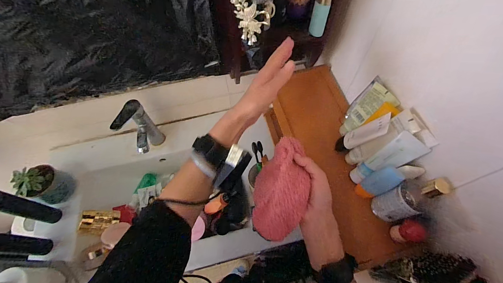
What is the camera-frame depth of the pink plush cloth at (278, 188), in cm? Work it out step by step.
Edges: (291, 137), (273, 241)
True size across the line of sight ≈ 17.5 cm
Size in the image = √((291 − 273)² + (241 − 137)²) = 106 px
Focal length ≈ 230 px
Depth = focal length × true size / size in the image = 230 × 17.5 / 106 = 38.0 cm
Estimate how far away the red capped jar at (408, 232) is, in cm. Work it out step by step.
Edges: (389, 232), (427, 231)
True size across the line of sight ≈ 7.2 cm
Size in the image = √((427 − 389)² + (232 − 231)²) = 38 px
Depth = focal length × true size / size in the image = 230 × 7.2 / 38 = 43.6 cm
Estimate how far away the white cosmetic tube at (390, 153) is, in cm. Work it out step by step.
Edges: (349, 176), (421, 141)
True size across the line of sight ≈ 15.5 cm
Size in the image = √((421 − 349)² + (176 − 141)²) = 80 px
Depth = focal length × true size / size in the image = 230 × 15.5 / 80 = 44.6 cm
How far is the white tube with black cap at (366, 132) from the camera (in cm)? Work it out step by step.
Edges: (334, 148), (390, 121)
True size across the line of sight ≈ 12.8 cm
Size in the image = √((390 − 334)² + (148 − 121)²) = 62 px
Depth = focal length × true size / size in the image = 230 × 12.8 / 62 = 47.5 cm
